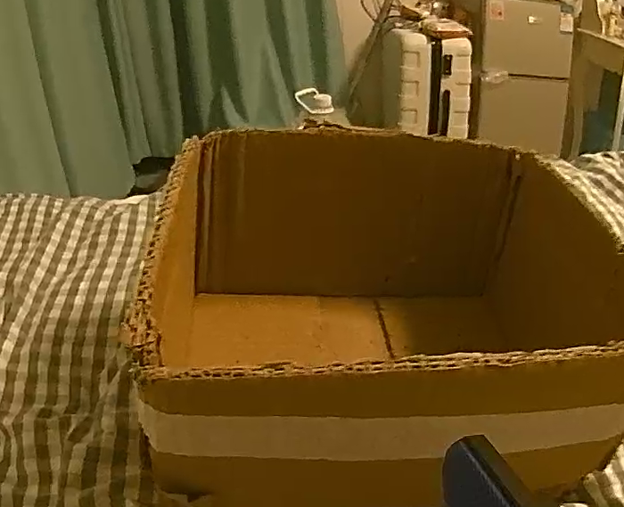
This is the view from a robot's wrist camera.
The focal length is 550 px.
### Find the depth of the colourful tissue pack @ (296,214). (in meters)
No colourful tissue pack in view, so I can't say.

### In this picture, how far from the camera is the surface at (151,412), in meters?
0.214m or so.

